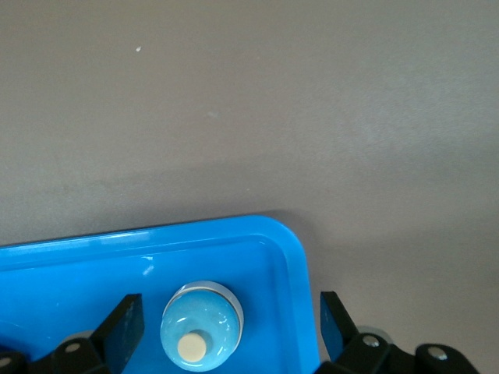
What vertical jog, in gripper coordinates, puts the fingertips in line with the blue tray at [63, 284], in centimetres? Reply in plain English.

For the arm to point straight at the blue tray at [63, 284], its up/down shift in the gripper's frame is 3.1cm down.

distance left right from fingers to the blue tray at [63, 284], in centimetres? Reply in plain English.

The lateral offset of the blue tray at [63, 284] from the gripper fingertips is 14.6cm to the left.

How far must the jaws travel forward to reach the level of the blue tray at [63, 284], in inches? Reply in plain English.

Projected onto the approach axis, the distance from the fingertips to the blue tray at [63, 284] comes to 3.3in.

